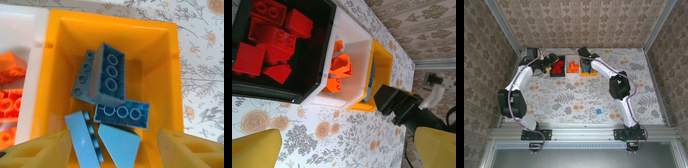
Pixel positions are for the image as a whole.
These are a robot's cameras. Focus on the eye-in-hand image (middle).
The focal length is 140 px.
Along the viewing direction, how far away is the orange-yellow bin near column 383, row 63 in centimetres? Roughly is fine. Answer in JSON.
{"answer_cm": 41}
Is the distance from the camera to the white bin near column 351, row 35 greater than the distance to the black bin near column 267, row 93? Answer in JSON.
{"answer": true}
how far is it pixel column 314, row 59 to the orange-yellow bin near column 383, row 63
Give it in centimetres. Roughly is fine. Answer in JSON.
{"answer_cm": 25}
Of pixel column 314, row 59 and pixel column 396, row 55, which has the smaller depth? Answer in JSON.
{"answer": "pixel column 314, row 59"}
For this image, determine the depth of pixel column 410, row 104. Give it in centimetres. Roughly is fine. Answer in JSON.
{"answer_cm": 24}
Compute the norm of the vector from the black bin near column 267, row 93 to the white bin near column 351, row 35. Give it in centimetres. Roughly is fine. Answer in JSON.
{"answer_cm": 20}
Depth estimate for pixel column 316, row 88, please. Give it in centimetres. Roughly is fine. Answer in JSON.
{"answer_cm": 22}
